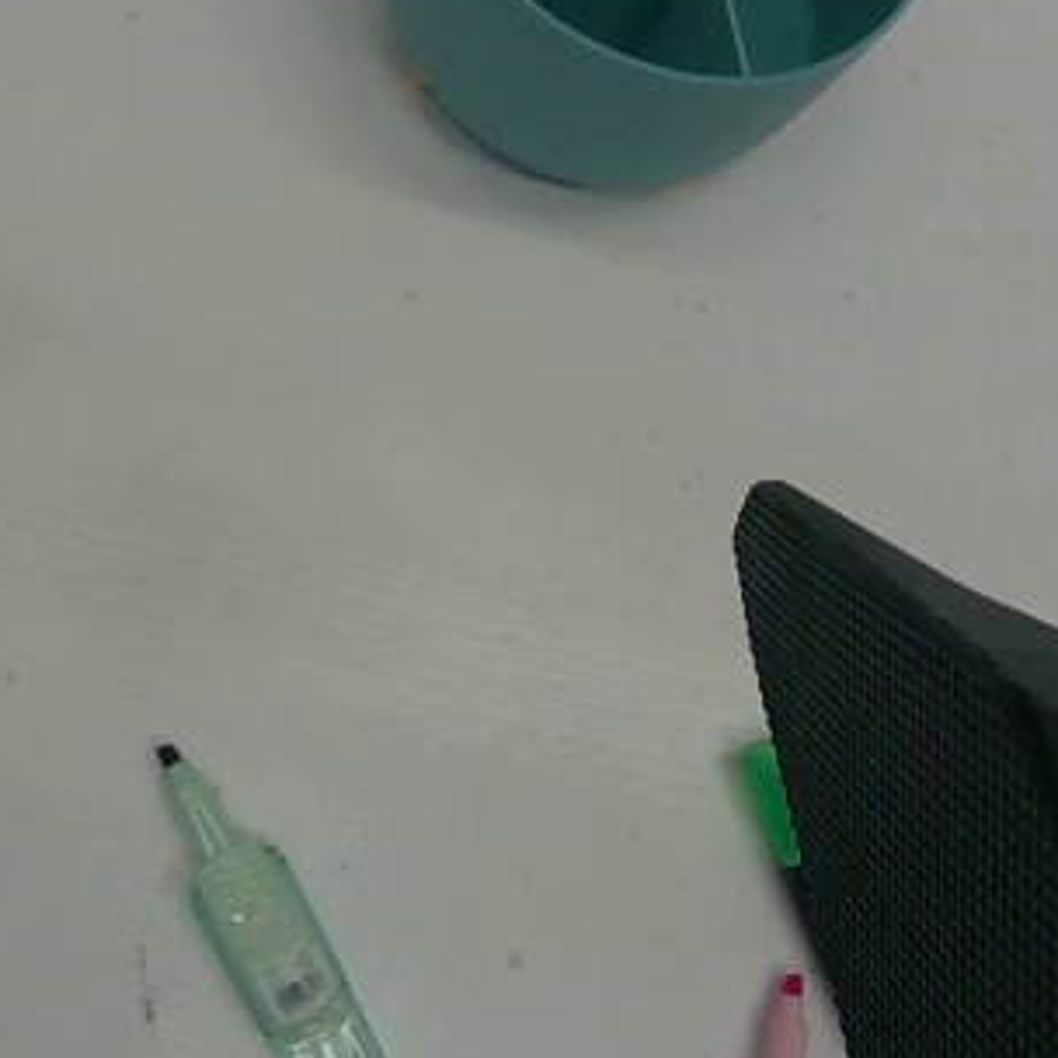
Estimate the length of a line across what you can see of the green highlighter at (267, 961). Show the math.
Physical span: about 2.5 cm
Opposite edges: (233, 980), (322, 933)
Apparent span = sqrt((322 - 233)^2 + (980 - 933)^2) = 101 px
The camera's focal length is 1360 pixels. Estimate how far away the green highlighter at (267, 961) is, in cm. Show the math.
Depth = focal length * physical span / apparent span = 1360 * 2.5 / 101 = 33.7 cm
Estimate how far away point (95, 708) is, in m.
0.364
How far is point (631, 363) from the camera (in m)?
0.423
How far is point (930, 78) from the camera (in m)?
0.477
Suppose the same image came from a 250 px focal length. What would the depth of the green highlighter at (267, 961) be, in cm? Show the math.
Depth = focal length * physical span / apparent span = 250 * 2.5 / 101 = 6.2 cm
